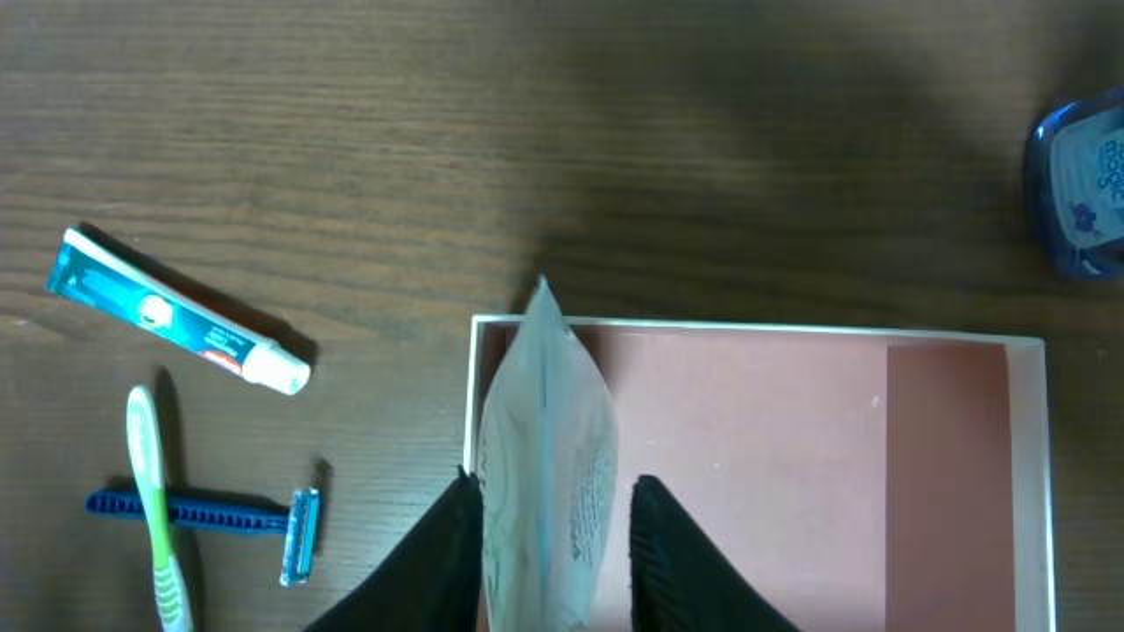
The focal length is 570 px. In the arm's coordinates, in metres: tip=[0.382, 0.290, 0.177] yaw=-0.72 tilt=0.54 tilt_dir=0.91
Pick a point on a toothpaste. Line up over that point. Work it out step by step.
Toothpaste: pixel (95, 280)
Spot straight below the gripper: (572, 428)
Error right in the picture ≈ -0.232 m
Error up in the picture ≈ 0.070 m
Picture right, in the arm's axes = (cos(yaw), sin(yaw)) = (cos(-0.72), sin(-0.72)) = (0.752, -0.659)
Picture up, in the arm's axes = (-sin(yaw), cos(yaw)) = (0.659, 0.752)
Move = error right × picture right + error up × picture up = -0.232 × (0.752, -0.659) + 0.070 × (0.659, 0.752) = (-0.128, 0.206) m
New position = tip + move = (0.382, 0.290) + (-0.128, 0.206) = (0.254, 0.496) m
Distance to move = √((-0.128)² + 0.206²) = 0.243 m
Lined up before the move (within 0.02 m)? 0.243 ≥ 0.02, so no
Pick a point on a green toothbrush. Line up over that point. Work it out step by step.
Green toothbrush: pixel (178, 603)
Spot straight below the gripper: (572, 428)
Error right in the picture ≈ -0.183 m
Error up in the picture ≈ -0.081 m
Picture right, in the arm's axes = (cos(yaw), sin(yaw)) = (cos(-0.72), sin(-0.72)) = (0.752, -0.659)
Picture up, in the arm's axes = (-sin(yaw), cos(yaw)) = (0.659, 0.752)
Move = error right × picture right + error up × picture up = -0.183 × (0.752, -0.659) + (-0.081) × (0.659, 0.752) = (-0.191, 0.060) m
New position = tip + move = (0.382, 0.290) + (-0.191, 0.060) = (0.191, 0.350) m
Distance to move = √((-0.191)² + 0.060²) = 0.200 m
Lined up before the move (within 0.02 m)? 0.200 ≥ 0.02, so no
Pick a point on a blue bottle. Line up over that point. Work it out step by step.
Blue bottle: pixel (1075, 146)
Spot straight below the gripper: (572, 428)
Error right in the picture ≈ 0.227 m
Error up in the picture ≈ 0.128 m
Picture right, in the arm's axes = (cos(yaw), sin(yaw)) = (cos(-0.72), sin(-0.72)) = (0.752, -0.659)
Picture up, in the arm's axes = (-sin(yaw), cos(yaw)) = (0.659, 0.752)
Move = error right × picture right + error up × picture up = 0.227 × (0.752, -0.659) + 0.128 × (0.659, 0.752) = (0.255, -0.053) m
New position = tip + move = (0.382, 0.290) + (0.255, -0.053) = (0.637, 0.237) m
Distance to move = √(0.255² + (-0.053)²) = 0.260 m
Lined up before the move (within 0.02 m)? 0.260 ≥ 0.02, so no
